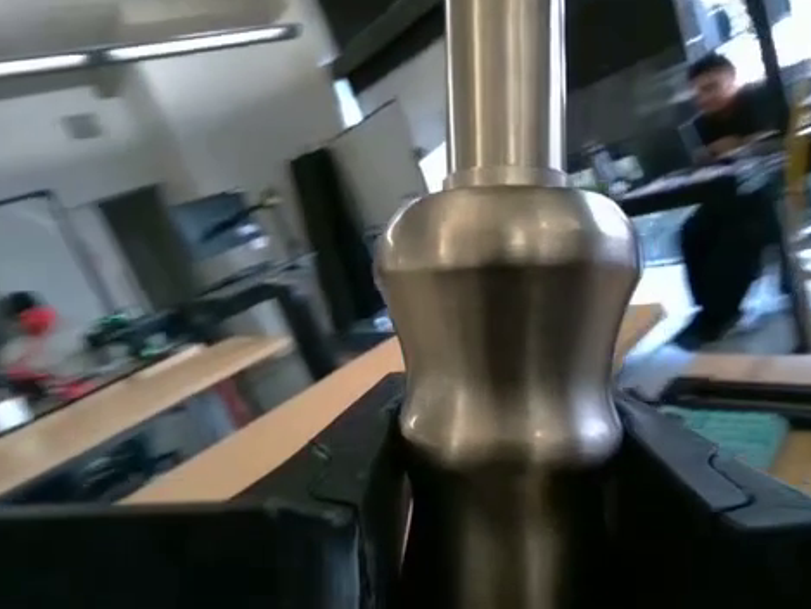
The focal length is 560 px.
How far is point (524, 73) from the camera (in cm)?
7.6
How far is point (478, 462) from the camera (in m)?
0.072
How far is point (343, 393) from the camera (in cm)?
115.6
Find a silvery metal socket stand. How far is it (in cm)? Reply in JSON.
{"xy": [509, 251], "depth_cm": 7.1}
